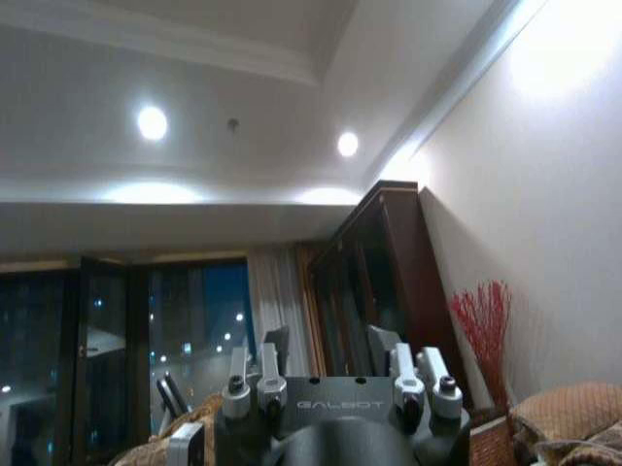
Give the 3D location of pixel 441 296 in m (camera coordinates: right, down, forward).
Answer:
(1.027, 0.340, 2.523)

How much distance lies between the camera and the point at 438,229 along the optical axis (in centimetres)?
262.4

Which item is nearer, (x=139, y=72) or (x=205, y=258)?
(x=139, y=72)

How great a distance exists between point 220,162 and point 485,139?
209.8 cm

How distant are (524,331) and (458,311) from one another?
392 millimetres

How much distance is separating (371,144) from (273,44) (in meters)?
1.327

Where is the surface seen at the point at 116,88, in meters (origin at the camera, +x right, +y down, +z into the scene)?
(-1.231, -0.709, 1.962)

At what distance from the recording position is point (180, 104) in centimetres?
216.4

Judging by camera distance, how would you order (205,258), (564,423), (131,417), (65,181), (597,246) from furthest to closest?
1. (205,258)
2. (131,417)
3. (65,181)
4. (597,246)
5. (564,423)

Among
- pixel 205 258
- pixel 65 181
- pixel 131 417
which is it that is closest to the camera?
pixel 65 181

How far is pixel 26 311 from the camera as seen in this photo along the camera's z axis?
294.0 centimetres

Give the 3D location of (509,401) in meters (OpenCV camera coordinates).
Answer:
(1.282, 0.790, 2.046)

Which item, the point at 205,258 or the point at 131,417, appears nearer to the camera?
the point at 131,417

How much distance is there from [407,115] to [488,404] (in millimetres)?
1863

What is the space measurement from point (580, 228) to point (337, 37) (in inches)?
65.66

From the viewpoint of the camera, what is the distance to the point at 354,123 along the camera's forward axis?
2.774 meters

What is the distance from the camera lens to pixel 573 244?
175.8 cm

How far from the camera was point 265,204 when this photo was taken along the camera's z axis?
9.871 ft

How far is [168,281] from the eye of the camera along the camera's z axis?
11.691ft

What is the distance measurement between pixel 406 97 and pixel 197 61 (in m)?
1.670

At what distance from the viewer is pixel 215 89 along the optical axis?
213.0 cm

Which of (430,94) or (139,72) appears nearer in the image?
(139,72)

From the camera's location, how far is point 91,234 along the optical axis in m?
2.797
